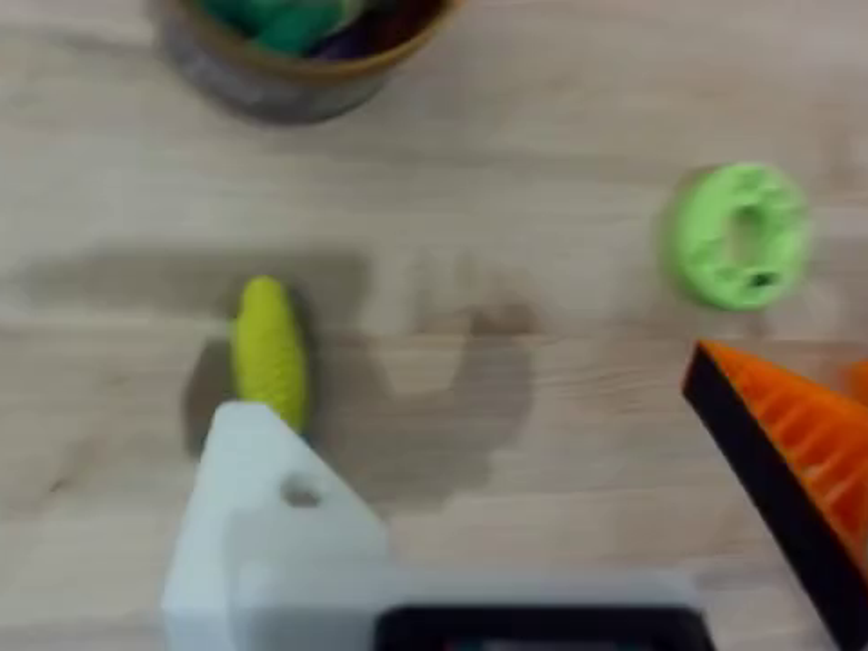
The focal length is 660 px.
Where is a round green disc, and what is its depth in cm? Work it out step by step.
Location: (740, 228)
Edge pixels: (737, 163), (737, 310)
Size in pixels = 310 − 163 = 147 px
Physical size ≈ 8.9 cm
Depth = focal length × physical size / size in pixels = 660 × 8.9 / 147 = 40.0 cm
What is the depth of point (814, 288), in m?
0.444
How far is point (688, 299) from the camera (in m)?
0.416
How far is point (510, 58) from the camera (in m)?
0.380
